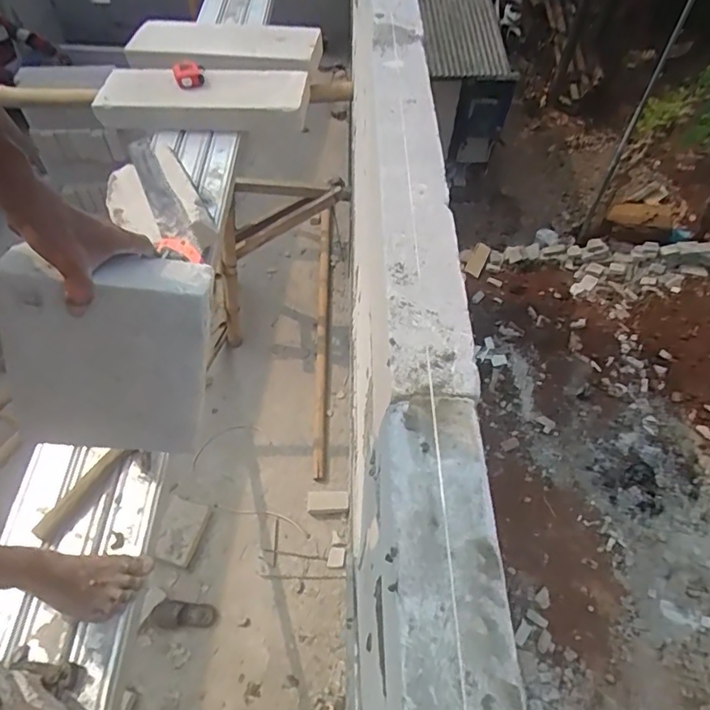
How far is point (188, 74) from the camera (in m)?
1.487
